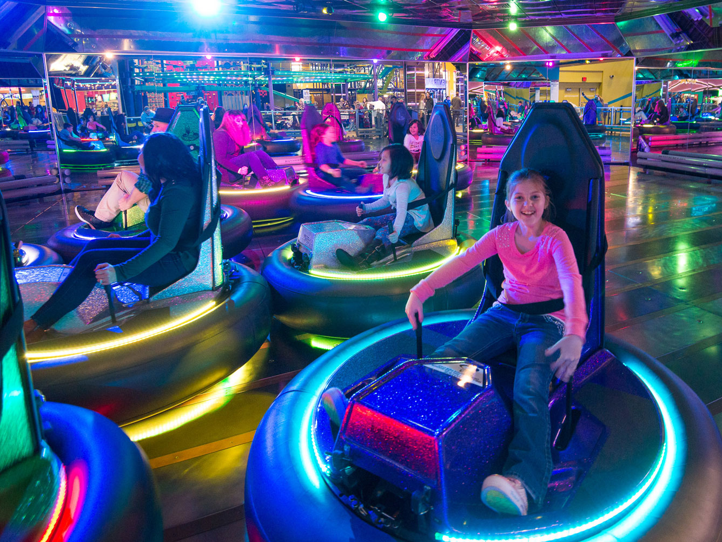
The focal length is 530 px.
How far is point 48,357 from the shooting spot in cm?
183

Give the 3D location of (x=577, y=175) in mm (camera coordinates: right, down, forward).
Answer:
(618, -272, 1517)

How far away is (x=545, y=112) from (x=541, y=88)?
30.0ft

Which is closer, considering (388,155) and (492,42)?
(388,155)

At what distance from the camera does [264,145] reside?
8.14 m

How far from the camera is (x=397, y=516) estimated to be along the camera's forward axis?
1085 mm

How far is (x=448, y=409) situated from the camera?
1056 millimetres

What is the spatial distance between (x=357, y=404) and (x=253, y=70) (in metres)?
7.67

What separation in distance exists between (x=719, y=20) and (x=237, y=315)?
8.62 m

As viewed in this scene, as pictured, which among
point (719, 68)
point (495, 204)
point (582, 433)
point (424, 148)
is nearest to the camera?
point (582, 433)

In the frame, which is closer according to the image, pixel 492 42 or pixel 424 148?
pixel 424 148

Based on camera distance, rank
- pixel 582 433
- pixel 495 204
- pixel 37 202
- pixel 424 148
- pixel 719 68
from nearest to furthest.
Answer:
pixel 582 433 → pixel 495 204 → pixel 424 148 → pixel 37 202 → pixel 719 68

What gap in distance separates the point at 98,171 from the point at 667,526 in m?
8.44

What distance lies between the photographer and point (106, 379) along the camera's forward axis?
1.81m

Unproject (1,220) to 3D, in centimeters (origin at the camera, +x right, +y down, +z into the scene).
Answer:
(-64, -9, 92)

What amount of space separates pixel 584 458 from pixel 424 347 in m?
0.62

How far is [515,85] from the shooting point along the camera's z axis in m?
9.99

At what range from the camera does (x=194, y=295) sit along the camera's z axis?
90.3 inches

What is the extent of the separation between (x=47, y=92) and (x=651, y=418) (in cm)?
777

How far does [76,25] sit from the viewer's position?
22.0ft

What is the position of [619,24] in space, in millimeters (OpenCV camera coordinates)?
(4203, -4004, 8664)

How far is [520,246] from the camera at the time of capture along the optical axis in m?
1.53

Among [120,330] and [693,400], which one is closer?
[693,400]
